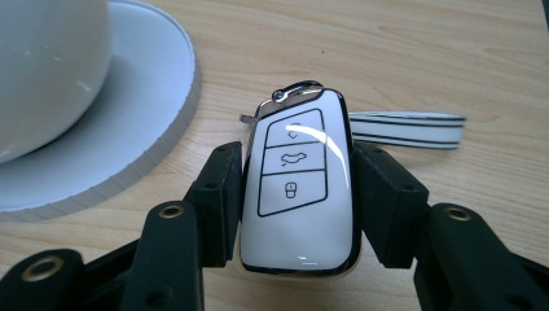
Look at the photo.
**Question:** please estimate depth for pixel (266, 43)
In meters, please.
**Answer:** 0.205m from the camera.

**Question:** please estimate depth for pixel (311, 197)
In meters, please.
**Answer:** 0.093m from the camera.

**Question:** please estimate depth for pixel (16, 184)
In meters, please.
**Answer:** 0.140m from the camera.

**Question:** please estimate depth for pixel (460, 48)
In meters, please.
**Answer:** 0.201m from the camera.

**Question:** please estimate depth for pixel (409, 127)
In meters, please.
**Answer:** 0.153m from the camera.

